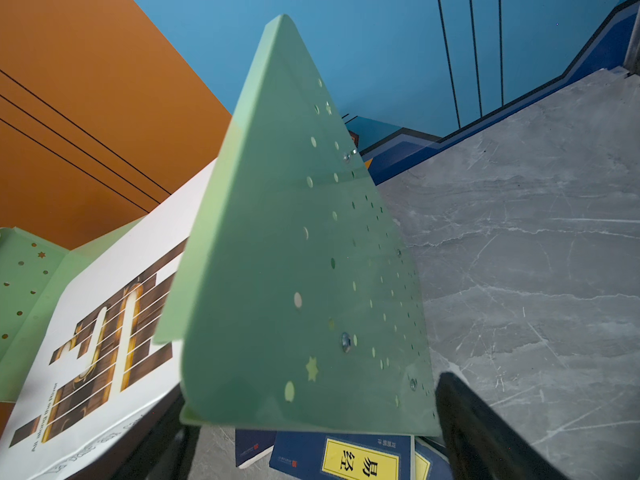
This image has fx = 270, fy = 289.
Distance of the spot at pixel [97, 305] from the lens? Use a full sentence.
The distance from the camera to the spot at pixel [97, 305] is 254mm.
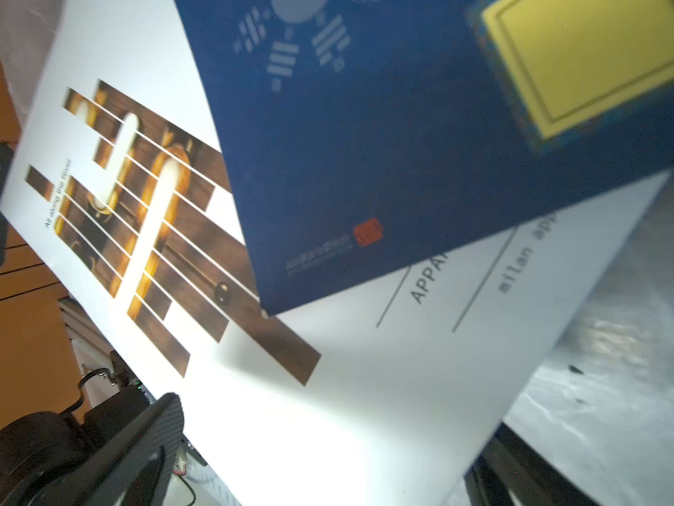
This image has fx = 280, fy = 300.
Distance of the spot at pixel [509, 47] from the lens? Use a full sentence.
The distance from the camera to the spot at pixel [509, 47] is 71mm.
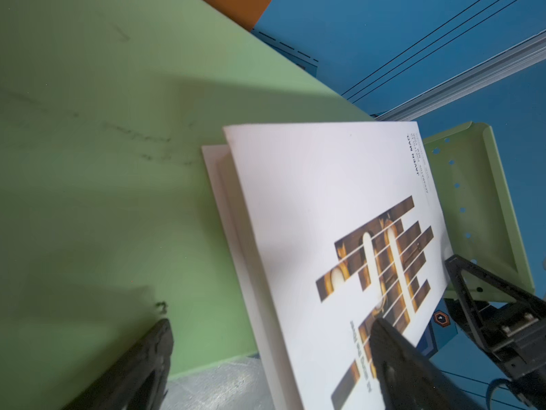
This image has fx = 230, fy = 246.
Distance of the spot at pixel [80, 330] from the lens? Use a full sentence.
The distance from the camera to the spot at pixel [80, 330] is 85mm.
